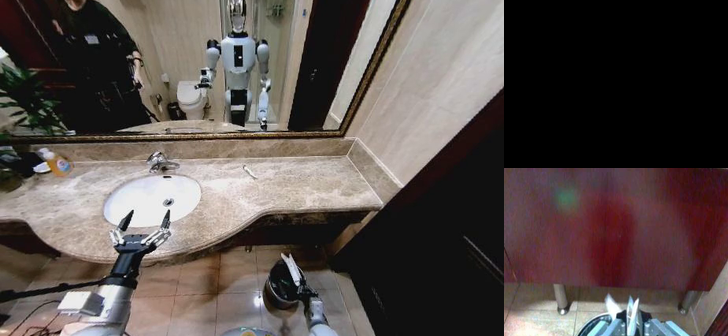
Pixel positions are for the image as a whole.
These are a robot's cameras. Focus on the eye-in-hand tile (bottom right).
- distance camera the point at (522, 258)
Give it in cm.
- about 51.4 centimeters
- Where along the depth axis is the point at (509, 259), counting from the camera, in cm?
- about 51.5 centimeters
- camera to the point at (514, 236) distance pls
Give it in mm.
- about 475 millimeters
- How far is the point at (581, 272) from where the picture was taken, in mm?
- about 549 millimeters
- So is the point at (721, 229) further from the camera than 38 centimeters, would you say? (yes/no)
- yes
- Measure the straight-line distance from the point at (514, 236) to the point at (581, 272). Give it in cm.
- about 20.1 centimeters
